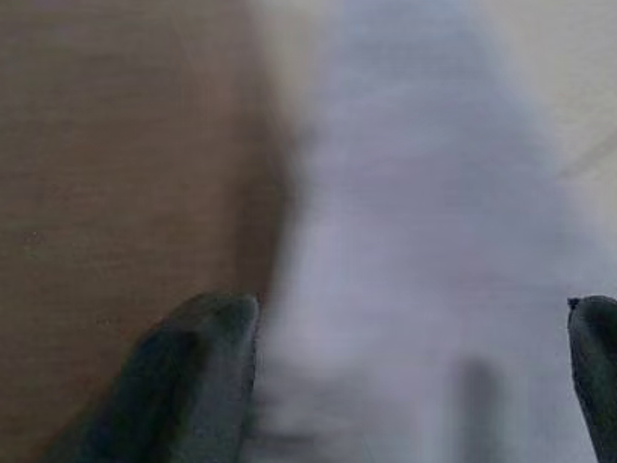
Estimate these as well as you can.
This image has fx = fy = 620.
Q1. Give me the range from the camera to the spot at pixel [213, 312]. No need to be exact.
A1. 89 millimetres

Q2. the spot at pixel [581, 124] vs the spot at pixel [180, 424], which is further away
A2. The spot at pixel [581, 124]

Q3. Is the spot at pixel [608, 118] farther from the camera than the spot at pixel [613, 341], or is it the other way around?
A3. The spot at pixel [608, 118]

Q4. From where this photo was taken, how far away is the spot at pixel [196, 391]? No need to be exact.
A4. 73 millimetres

Q5. Please give distance of the spot at pixel [213, 312] from the spot at pixel [180, 424]. No need to be exact.
A5. 23 millimetres

